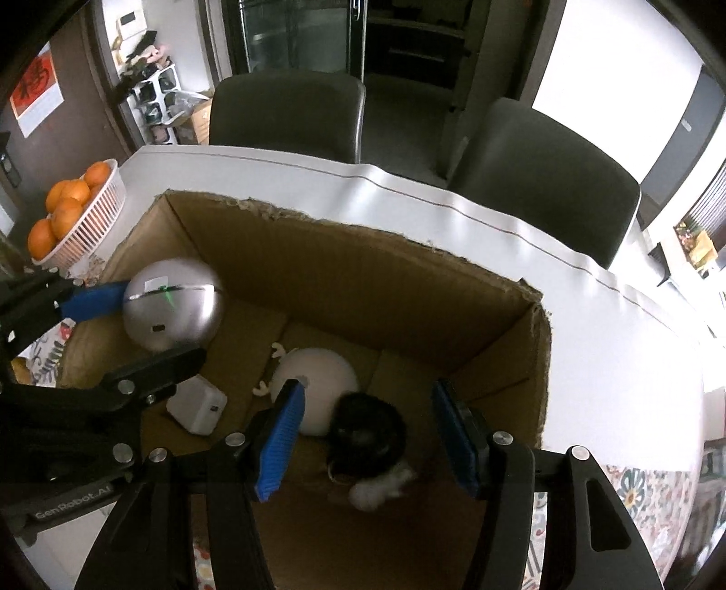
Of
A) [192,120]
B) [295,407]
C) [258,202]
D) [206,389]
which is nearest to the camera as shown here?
[295,407]

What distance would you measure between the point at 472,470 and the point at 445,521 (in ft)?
0.32

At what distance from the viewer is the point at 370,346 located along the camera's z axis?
0.24 m

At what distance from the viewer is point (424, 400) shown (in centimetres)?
22.8

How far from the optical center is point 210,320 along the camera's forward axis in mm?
118

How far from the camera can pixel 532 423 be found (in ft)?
0.30

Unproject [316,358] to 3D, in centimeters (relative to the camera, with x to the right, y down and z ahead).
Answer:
(-3.7, 3.3, 19.9)

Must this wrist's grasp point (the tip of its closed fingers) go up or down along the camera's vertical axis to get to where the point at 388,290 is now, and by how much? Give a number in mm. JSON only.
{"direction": "up", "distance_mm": 48}

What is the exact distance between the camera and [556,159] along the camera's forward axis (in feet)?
1.24

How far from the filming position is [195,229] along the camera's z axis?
0.16 metres

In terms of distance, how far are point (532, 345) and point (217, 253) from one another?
8.21 inches

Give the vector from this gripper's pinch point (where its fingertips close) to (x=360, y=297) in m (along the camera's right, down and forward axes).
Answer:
(-0.005, -0.046, 0.039)

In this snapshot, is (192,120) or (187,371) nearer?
(187,371)

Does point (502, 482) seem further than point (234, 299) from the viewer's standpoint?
No

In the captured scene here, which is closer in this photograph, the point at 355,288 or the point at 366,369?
the point at 355,288

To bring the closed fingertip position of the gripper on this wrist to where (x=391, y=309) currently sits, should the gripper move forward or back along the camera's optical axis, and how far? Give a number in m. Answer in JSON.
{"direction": "forward", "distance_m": 0.040}

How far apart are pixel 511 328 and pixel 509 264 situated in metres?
0.21

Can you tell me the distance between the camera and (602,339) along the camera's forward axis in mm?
272

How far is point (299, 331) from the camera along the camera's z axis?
25.1 cm

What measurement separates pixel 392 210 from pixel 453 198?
95mm

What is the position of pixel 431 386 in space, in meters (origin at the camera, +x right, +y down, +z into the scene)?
(0.055, 0.064, 0.232)

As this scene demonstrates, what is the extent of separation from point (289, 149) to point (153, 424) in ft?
1.52

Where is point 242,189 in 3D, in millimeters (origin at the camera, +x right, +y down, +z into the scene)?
(-182, -180, 353)

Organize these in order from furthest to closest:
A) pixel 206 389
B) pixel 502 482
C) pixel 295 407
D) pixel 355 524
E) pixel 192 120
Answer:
pixel 192 120, pixel 206 389, pixel 355 524, pixel 295 407, pixel 502 482

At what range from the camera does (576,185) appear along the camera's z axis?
0.39 m

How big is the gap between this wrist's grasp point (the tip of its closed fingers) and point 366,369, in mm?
113

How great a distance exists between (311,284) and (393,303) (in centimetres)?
5.4
